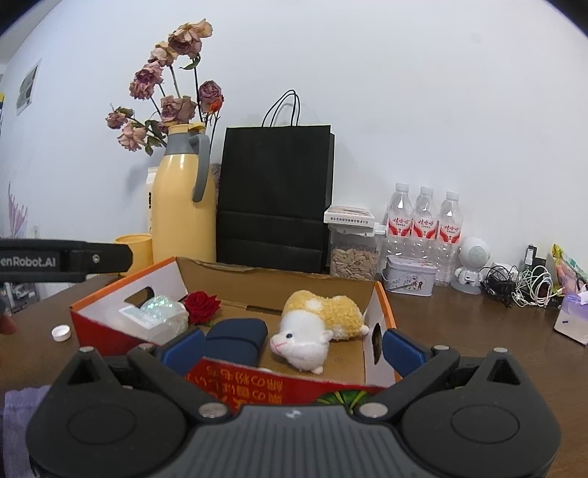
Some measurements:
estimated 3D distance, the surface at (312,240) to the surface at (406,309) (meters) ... 0.238
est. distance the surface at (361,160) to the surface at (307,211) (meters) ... 0.201
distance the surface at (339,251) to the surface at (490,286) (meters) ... 0.398
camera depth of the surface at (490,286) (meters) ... 0.545
